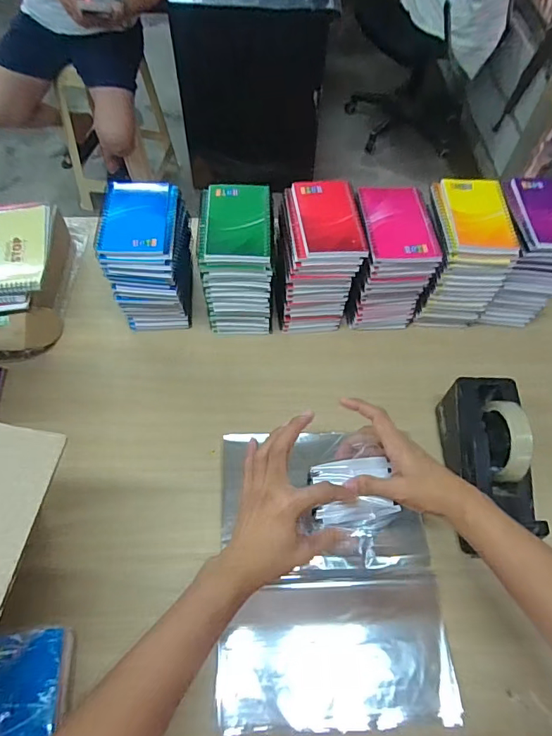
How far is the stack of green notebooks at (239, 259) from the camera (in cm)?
65.6
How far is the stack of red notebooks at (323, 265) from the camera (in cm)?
66.6
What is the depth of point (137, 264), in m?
0.605
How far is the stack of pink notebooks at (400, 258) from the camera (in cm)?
66.7
